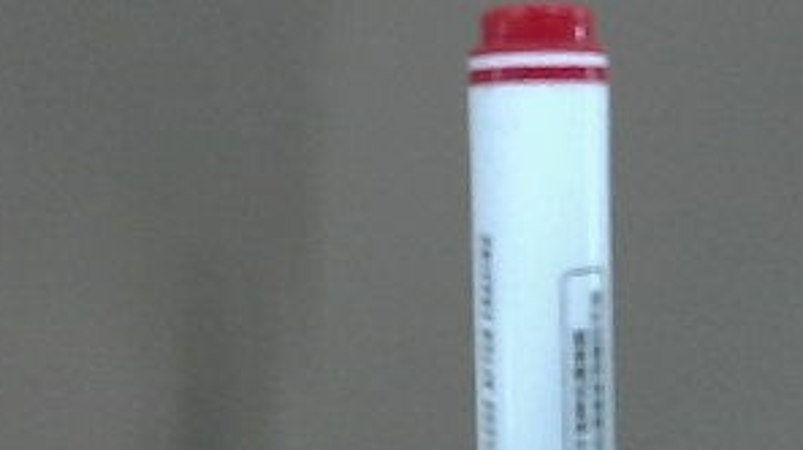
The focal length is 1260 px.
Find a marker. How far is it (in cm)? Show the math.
Pixel: (541, 66)
Edge pixels: (479, 415), (612, 412)
Span in the image = √((612 − 479)² + (415 − 412)²) = 133 px
Real span ≈ 1.4 cm
Distance = focal length × real span / span in the image = 1260 × 1.4 / 133 = 13.3 cm
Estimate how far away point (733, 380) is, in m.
0.244
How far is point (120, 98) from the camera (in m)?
0.235
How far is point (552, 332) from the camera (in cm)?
12.7
